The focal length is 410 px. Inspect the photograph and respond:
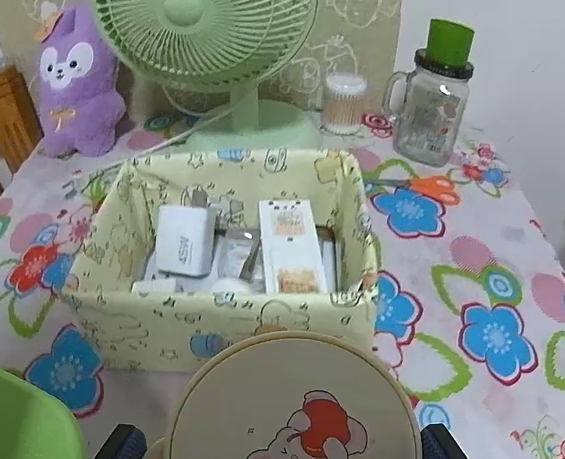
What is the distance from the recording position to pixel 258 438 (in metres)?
0.100

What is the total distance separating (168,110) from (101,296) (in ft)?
1.486

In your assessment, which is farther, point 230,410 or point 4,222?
point 4,222

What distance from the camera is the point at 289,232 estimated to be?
322mm

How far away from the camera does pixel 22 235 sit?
42.0 centimetres

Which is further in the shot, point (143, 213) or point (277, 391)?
point (143, 213)

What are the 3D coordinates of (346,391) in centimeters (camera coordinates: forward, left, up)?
(10.7, -1.8, -4.5)

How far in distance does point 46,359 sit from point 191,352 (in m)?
0.152

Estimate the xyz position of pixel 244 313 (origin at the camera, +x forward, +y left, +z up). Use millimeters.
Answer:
(229, 22, -48)

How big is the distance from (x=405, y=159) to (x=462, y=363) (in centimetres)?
29.6

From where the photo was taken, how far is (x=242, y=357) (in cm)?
11.2

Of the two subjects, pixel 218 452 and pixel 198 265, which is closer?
pixel 218 452

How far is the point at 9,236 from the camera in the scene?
0.421 metres

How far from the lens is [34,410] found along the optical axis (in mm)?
110

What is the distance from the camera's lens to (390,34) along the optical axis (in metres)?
0.531

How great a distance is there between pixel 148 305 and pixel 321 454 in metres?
0.160

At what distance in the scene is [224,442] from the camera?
9.9 cm

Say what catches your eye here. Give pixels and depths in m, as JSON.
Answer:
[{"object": "pale yellow fabric box", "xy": [152, 320], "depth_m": 0.237}]
